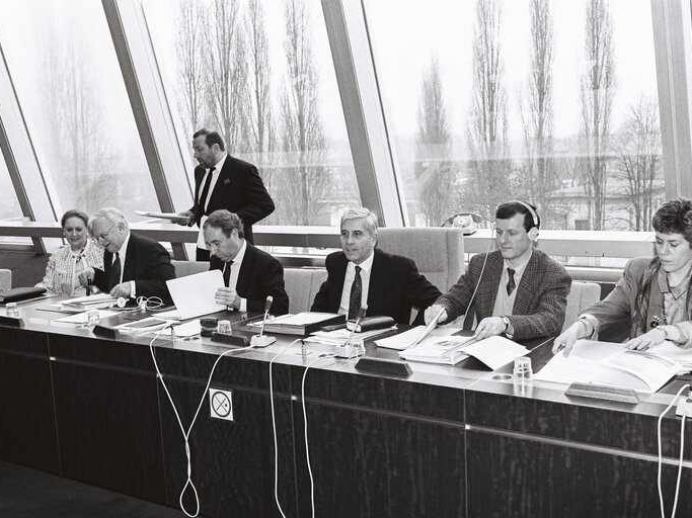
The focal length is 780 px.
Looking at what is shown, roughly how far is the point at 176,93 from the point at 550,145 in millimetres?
2892

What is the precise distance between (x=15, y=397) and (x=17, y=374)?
0.34 feet

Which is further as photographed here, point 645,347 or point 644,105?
point 644,105

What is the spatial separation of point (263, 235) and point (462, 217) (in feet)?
4.68

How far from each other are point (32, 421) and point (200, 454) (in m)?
0.96

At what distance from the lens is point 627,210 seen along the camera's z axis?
4.44m

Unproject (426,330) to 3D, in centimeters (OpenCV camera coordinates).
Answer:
(29, 26, 284)

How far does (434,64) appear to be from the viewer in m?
4.72

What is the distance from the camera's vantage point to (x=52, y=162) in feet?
23.5

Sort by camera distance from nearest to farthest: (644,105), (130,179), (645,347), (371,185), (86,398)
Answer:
(645,347) → (86,398) → (644,105) → (371,185) → (130,179)

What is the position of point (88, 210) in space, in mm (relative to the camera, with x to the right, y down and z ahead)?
(-2288, -428, 6946)

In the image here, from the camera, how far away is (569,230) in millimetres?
4639

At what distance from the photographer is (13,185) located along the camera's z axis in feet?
23.6

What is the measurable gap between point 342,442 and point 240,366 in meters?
0.46

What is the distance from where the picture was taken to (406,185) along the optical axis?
5.08 meters

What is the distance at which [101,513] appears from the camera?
123 inches

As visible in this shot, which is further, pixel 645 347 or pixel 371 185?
pixel 371 185

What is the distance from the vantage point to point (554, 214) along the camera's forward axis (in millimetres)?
4655

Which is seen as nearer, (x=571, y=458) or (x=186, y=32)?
(x=571, y=458)

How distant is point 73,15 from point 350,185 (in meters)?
2.91

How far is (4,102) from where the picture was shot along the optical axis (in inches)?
273

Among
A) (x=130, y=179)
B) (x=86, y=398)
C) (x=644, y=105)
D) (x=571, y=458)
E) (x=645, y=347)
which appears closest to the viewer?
(x=571, y=458)

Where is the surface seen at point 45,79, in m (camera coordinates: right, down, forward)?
(-2.63, -1.57, 6.83)
